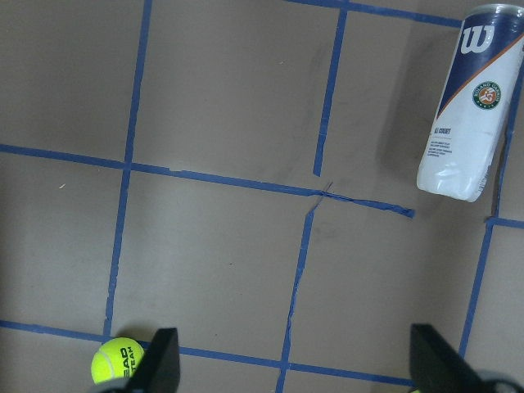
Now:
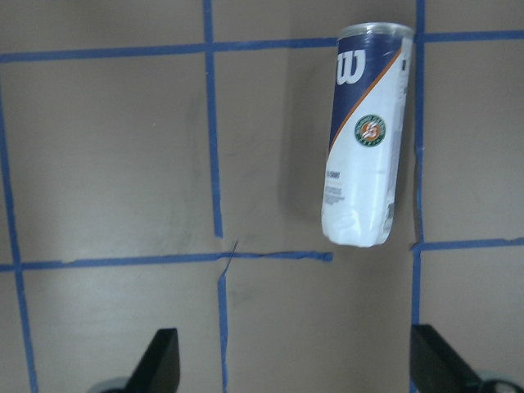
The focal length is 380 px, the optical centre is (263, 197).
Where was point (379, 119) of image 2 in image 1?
[497, 87]
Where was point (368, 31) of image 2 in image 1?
[498, 11]
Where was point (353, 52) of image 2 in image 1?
[482, 27]
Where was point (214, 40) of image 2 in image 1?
[351, 0]
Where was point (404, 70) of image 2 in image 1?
[522, 51]
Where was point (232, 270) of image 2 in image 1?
[321, 208]
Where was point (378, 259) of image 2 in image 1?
[454, 225]
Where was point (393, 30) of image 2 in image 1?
[520, 13]
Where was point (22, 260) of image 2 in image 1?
[133, 161]
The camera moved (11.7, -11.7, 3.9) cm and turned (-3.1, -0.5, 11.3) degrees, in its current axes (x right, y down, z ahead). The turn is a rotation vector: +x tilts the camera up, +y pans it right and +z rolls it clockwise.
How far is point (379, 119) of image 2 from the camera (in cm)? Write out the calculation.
In image 1: (497, 87)
Lens distortion: small
Corrected for the turn = (497, 87) rotated by (3.1, 0.5, -11.3) degrees = (478, 18)
Disparity in y = 18 - 119 = -101 px
Pixels from centre = 18 - 197 = -179 px
Depth = (focal length * move down - pixels from centre * move ahead) / disparity = (380 * (-11.7) - (-179) * 3.9) / (-101) = (-4446 - (-698.1)) / (-101) = -3747.9 / (-101) = 37.1 cm
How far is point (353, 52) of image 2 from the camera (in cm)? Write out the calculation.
In image 1: (482, 27)
Lens distortion: small
Corrected for the turn = (482, 27) rotated by (3.1, 0.5, -11.3) degrees = (452, -41)
Disparity in x = 452 - 353 = 99 px
Pixels from centre = 452 - 263 = 189 px
Depth = (focal length * move right - pixels from centre * move ahead) / disparity = (380 * 11.7 - 189 * 3.9) / 99 = (4446 - 737.1) / 99 = 3708.9 / 99 = 37.5 cm
